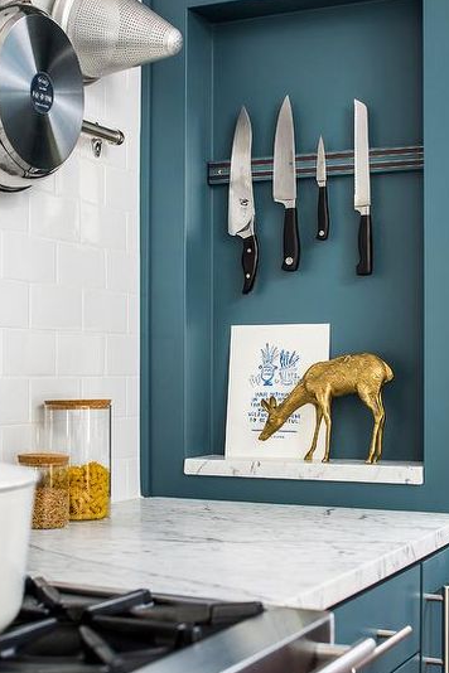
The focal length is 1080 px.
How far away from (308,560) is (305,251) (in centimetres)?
100

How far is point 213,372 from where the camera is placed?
2506mm

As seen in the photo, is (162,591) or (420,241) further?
(420,241)

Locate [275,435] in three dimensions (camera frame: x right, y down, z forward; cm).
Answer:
(11, 22, 239)

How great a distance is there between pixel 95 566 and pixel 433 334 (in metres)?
0.97

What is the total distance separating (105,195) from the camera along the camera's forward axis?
2.31 metres

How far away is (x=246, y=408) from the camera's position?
2432mm

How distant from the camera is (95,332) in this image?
7.41 feet

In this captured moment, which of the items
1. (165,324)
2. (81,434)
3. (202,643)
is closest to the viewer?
(202,643)

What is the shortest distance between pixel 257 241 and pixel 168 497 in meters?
0.61

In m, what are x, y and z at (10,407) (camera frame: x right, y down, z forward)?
(-0.39, 0.13, 1.98)

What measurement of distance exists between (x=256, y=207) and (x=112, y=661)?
1.60 metres

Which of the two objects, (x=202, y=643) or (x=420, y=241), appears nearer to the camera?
(x=202, y=643)

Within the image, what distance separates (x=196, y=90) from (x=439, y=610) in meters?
1.27

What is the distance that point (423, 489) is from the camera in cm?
216

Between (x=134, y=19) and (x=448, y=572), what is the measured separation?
1226 mm

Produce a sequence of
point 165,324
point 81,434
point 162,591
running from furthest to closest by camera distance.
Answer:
point 165,324, point 81,434, point 162,591

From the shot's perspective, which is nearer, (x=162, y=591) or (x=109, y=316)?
(x=162, y=591)

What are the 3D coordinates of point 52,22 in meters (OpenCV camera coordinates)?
(-0.31, -0.56, 1.92)

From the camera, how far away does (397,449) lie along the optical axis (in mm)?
2320

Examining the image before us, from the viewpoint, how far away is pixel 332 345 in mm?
2384

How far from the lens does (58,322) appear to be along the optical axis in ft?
6.99

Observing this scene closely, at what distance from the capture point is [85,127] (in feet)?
7.08
